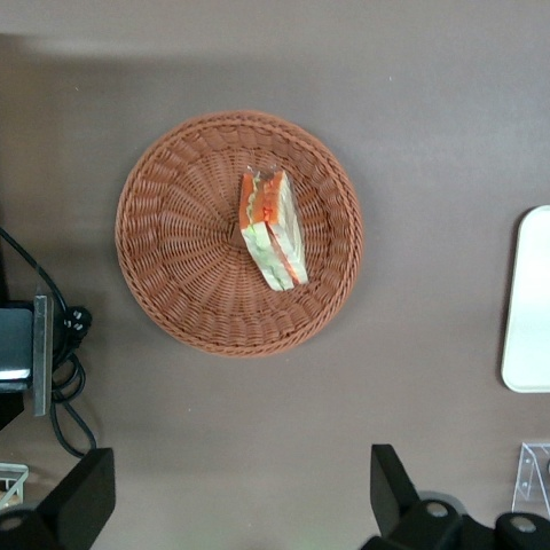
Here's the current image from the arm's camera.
If the robot grabbed at the view's centre and missed the basket seen at [166, 287], which way should the next attempt move, right or left? Answer: Left
Which side edge, left or right, could the basket seen at [166, 287] reach only after the longer sideways trip? Answer: Right
